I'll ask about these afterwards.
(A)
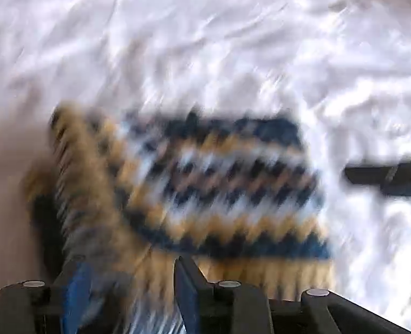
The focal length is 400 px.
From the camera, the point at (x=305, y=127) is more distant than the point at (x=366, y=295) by eleven centimetres.
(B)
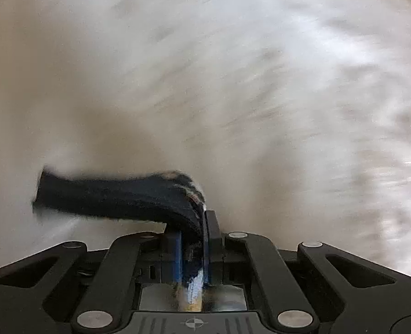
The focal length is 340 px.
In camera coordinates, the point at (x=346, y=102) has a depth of thirty-six centimetres.
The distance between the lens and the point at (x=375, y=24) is fifty-five centimetres.
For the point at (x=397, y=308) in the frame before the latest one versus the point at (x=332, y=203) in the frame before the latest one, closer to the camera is the point at (x=397, y=308) in the frame before the latest one.
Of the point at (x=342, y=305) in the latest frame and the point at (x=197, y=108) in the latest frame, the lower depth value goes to the point at (x=342, y=305) in the latest frame.
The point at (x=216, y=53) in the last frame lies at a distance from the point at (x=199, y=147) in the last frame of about ten centimetres.
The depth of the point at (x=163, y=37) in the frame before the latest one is forty-four centimetres.
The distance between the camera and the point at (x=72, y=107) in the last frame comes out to twenty-one centimetres.
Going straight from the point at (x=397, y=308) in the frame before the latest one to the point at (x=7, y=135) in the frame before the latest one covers thirty-six centimetres.
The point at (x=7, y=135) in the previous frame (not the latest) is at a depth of twenty-nine centimetres.
